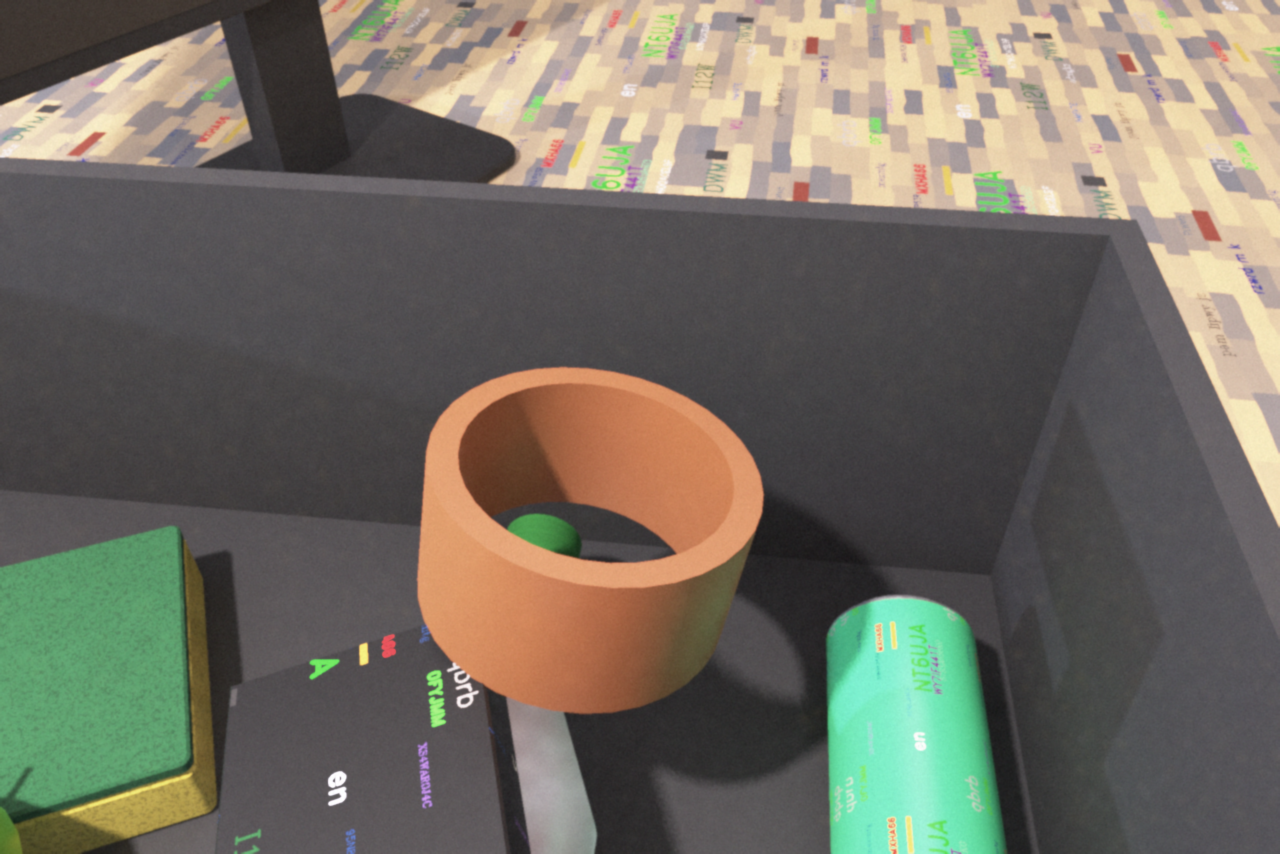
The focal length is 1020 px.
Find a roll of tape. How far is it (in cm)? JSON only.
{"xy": [565, 604], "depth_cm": 24.7}
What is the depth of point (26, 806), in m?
0.324
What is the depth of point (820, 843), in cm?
34.9
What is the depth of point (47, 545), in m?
0.450
